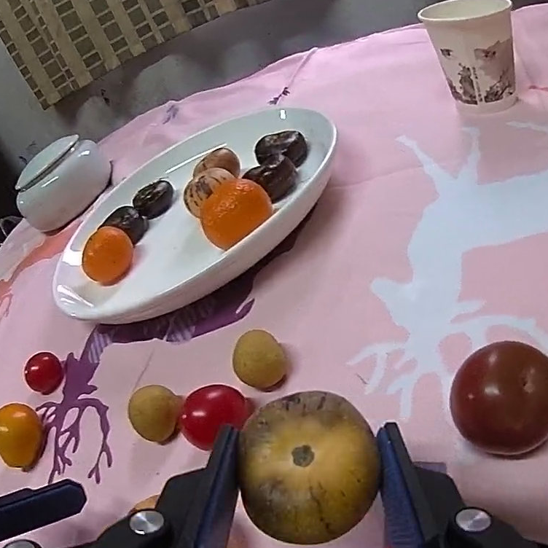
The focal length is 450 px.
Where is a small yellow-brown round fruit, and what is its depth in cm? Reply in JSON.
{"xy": [259, 358], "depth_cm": 20.6}
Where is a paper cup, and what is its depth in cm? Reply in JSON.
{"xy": [469, 30], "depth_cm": 24.5}
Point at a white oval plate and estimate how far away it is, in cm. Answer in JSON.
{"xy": [157, 273], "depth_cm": 31.5}
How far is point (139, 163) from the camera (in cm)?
50.3
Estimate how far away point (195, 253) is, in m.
0.311
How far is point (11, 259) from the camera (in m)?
0.511
